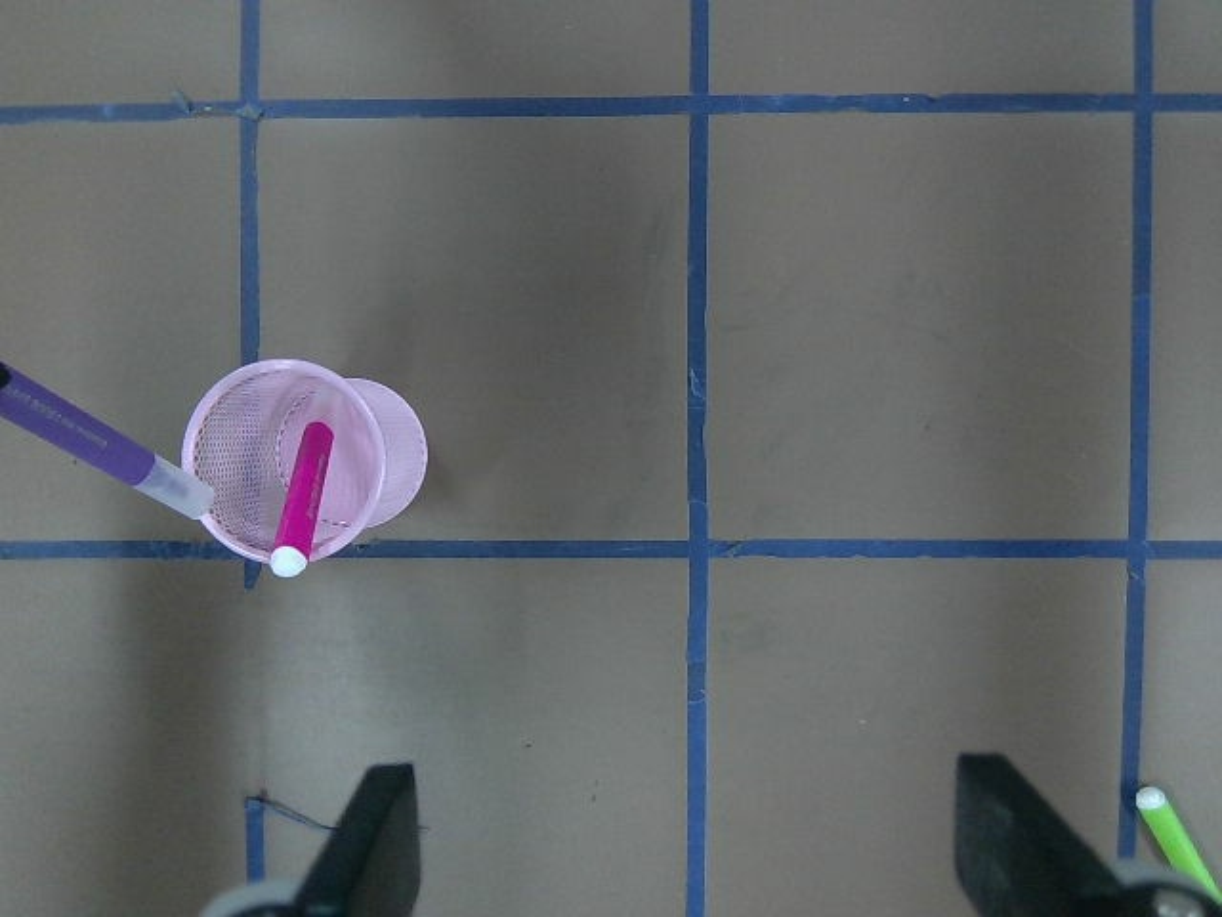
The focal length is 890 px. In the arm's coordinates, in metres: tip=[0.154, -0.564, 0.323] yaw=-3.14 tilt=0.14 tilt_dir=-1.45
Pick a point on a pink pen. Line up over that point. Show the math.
Pink pen: pixel (294, 539)
Where the gripper would land: (650, 577)
Gap right in the picture ≈ -0.153 m
Gap up in the picture ≈ 0.031 m
Picture right, in the arm's axes = (cos(yaw), sin(yaw)) = (cos(-3.14), sin(-3.14)) = (-1.000, -0.002)
Picture up, in the arm's axes = (-sin(yaw), cos(yaw)) = (0.002, -1.000)
Move = gap right × picture right + gap up × picture up = -0.153 × (-1.000, -0.002) + 0.031 × (0.002, -1.000) = (0.153, -0.031) m
Target = tip + move = (0.154, -0.564) + (0.153, -0.031) = (0.307, -0.595) m
Length of the move = √(0.153² + (-0.031)²) = 0.156 m
Lined up before the move (within 0.02 m)? 0.156 ≥ 0.02, so no
